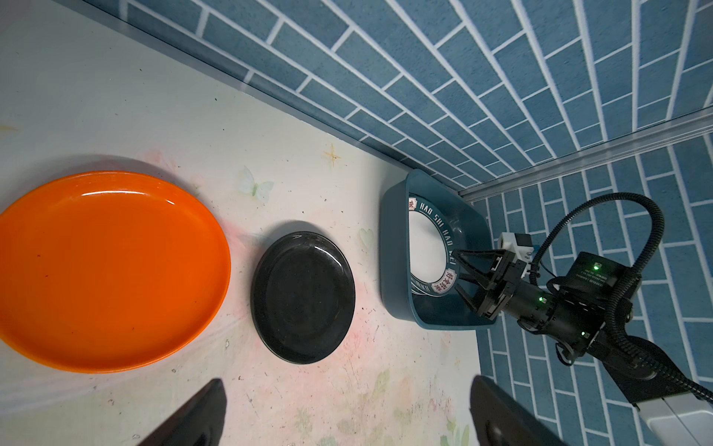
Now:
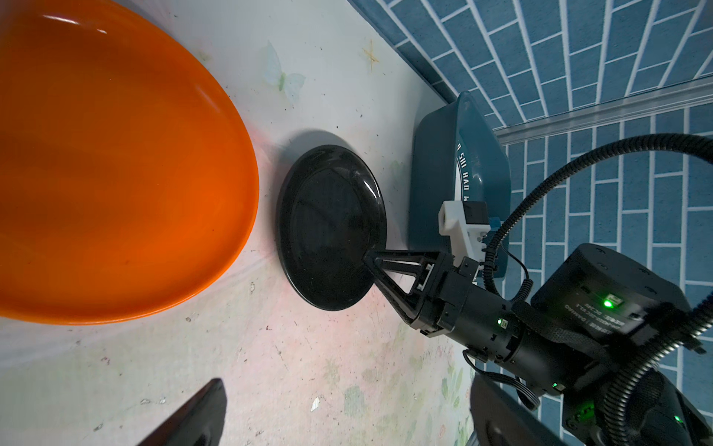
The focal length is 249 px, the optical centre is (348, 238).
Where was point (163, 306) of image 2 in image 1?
[154, 360]
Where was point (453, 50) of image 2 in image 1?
[406, 138]
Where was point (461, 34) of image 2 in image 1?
[407, 128]
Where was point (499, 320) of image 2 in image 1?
moved
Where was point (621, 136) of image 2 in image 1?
[585, 183]
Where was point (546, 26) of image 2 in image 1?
[473, 115]
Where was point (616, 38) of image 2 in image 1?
[538, 115]
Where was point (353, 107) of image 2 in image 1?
[318, 194]
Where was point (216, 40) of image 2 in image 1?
[206, 173]
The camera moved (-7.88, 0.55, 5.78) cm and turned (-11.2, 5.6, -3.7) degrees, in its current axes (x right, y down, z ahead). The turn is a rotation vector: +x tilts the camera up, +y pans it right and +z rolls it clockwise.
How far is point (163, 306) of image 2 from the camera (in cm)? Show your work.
Same point in image 1: (154, 360)
Lens distortion: small, but non-square pixels can throw off triangulation
Depth by eye ≈ 15.0 cm
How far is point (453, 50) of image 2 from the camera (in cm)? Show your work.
Same point in image 1: (406, 138)
Lens distortion: small, but non-square pixels can throw off triangulation
Depth by eye ≈ 37.1 cm
